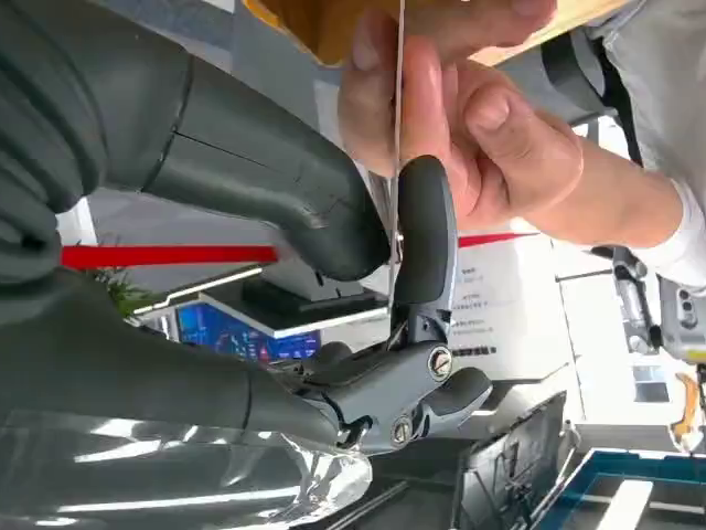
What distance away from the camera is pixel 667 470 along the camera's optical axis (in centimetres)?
344.5

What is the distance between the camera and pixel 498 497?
2.849 metres

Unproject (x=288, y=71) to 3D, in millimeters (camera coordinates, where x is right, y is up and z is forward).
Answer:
(-181, 551, 1376)

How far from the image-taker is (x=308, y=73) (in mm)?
1431

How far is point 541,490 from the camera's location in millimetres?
3316

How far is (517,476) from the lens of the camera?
9.884ft

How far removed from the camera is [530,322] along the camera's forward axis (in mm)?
5271

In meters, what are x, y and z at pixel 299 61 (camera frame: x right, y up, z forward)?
(-0.154, 0.594, 1.410)

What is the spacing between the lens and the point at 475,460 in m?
2.613

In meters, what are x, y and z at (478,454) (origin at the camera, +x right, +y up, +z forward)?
(0.703, -1.063, 2.616)

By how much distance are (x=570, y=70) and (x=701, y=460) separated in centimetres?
391.9

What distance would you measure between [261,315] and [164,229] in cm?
297.6

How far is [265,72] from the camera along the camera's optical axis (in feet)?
4.323

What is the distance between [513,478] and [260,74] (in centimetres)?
281.4

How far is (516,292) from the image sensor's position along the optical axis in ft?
17.563
